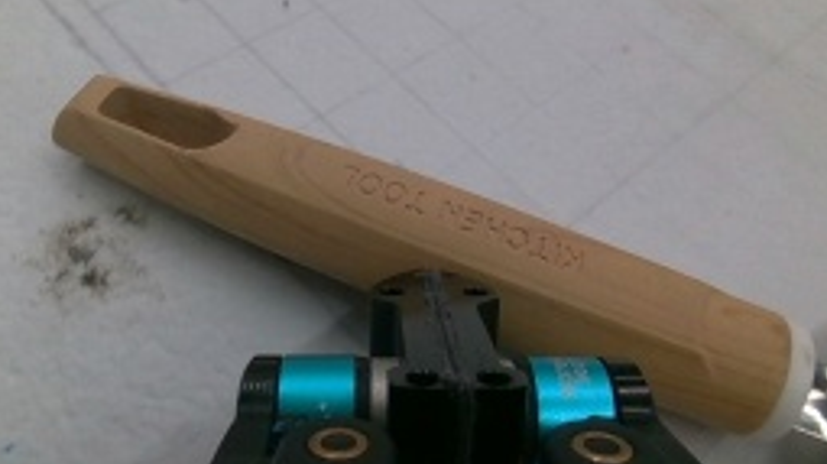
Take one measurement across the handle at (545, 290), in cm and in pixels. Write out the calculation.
True size ~ 12.1 cm
Edge pixels: (70, 100), (802, 393)
Size in pixels = sqrt((802 - 70)**2 + (393 - 100)**2) = 788 px
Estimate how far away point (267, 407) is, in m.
0.081
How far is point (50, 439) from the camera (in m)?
0.101
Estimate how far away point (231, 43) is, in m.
0.143
